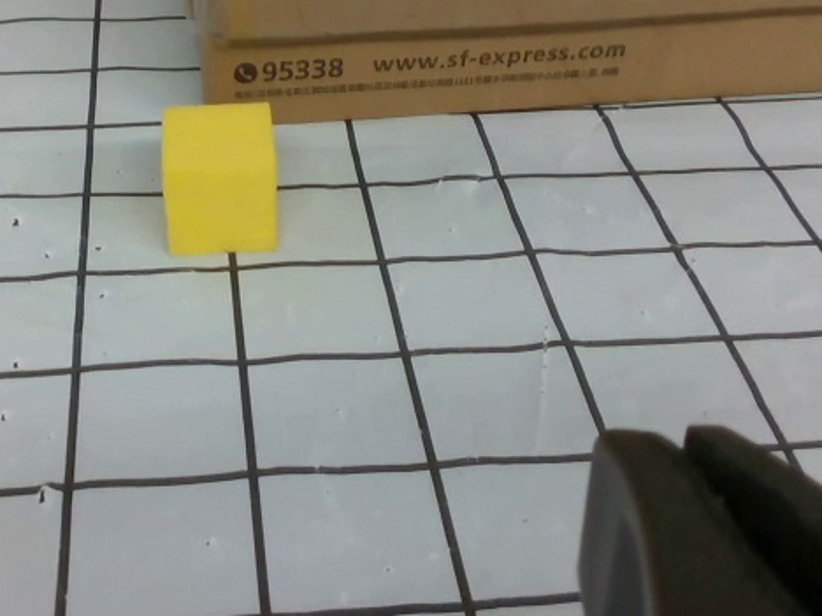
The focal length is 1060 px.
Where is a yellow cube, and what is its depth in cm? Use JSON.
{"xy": [220, 153], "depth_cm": 33.0}
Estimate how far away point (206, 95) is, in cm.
39.0
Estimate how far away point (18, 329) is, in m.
0.322
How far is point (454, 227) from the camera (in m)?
0.359
